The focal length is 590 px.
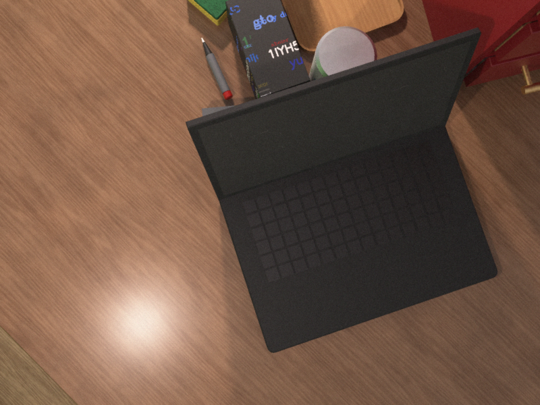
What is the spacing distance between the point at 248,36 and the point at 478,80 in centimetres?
30.7

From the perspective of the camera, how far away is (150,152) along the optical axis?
2.620 feet

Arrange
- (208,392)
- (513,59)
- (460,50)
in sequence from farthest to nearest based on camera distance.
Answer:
(208,392) → (513,59) → (460,50)

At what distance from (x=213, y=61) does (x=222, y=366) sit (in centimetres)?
40.6

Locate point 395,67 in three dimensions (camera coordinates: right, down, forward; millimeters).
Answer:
(132, -142, 623)

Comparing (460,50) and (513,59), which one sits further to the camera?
(513,59)

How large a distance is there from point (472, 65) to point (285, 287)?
36.4 centimetres

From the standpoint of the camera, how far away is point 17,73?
31.70 inches

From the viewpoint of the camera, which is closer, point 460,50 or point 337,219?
point 460,50

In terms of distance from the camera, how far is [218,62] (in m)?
0.811

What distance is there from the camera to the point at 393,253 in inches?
30.71

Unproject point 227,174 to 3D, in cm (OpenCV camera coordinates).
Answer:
(-5.2, -3.4, 72.2)

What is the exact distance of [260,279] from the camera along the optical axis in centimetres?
77.4

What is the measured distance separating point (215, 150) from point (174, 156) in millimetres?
155

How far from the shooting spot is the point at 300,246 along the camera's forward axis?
77.8 cm

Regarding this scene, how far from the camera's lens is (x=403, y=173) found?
78.8 cm

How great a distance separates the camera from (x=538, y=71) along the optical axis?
2.679 ft
